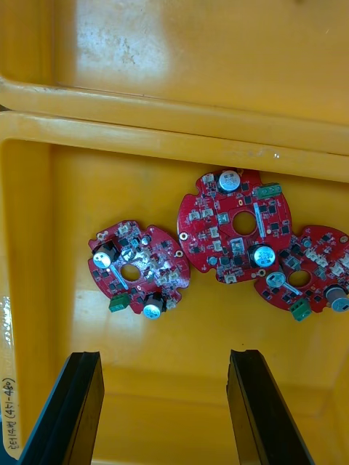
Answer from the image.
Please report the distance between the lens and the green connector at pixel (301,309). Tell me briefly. In this image, the depth of the green connector at pixel (301,309) is roughly 0.258 m.
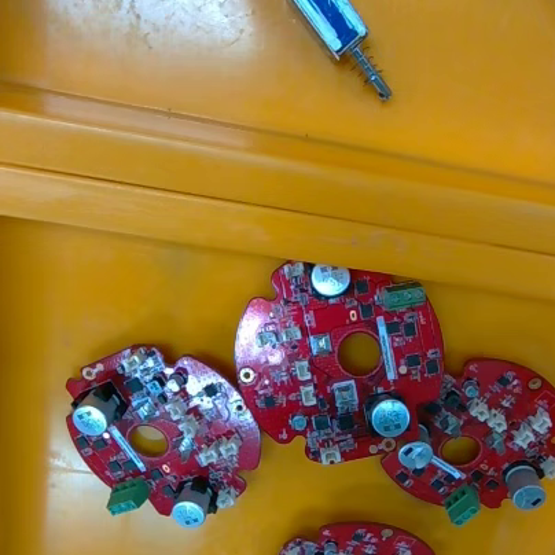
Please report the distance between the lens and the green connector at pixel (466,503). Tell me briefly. In this image, the depth of the green connector at pixel (466,503) is roughly 0.273 m.
